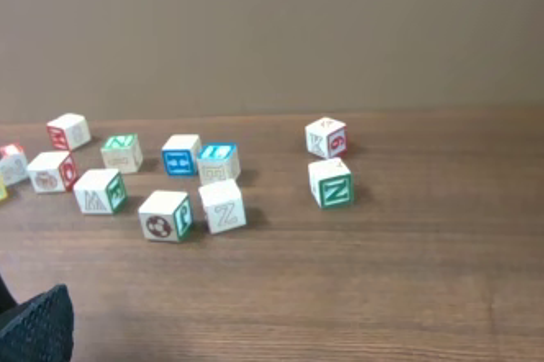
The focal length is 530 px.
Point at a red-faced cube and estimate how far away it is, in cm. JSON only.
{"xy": [325, 133], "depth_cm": 52.2}
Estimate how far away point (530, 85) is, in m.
0.612
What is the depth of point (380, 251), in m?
0.399
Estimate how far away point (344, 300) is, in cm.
35.5
